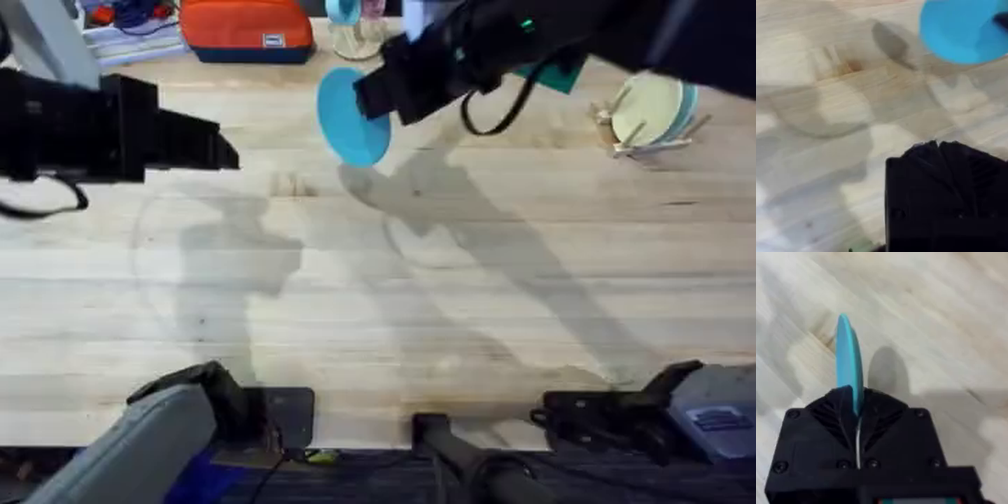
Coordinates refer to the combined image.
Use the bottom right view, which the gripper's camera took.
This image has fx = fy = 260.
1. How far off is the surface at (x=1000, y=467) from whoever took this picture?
35.2 cm.
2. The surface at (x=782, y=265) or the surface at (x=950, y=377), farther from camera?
The surface at (x=782, y=265).
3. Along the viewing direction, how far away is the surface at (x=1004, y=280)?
36.4 cm.
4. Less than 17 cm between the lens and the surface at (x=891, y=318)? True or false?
False.
